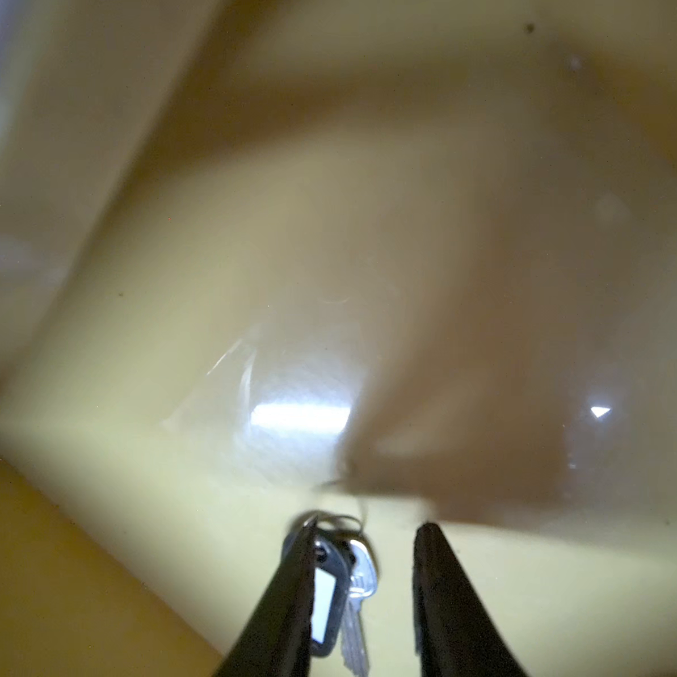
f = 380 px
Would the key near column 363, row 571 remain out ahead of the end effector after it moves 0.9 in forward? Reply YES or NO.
NO
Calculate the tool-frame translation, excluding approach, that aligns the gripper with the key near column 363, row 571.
0.1 in left, 1.0 in down
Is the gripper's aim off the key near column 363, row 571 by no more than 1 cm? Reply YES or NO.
NO
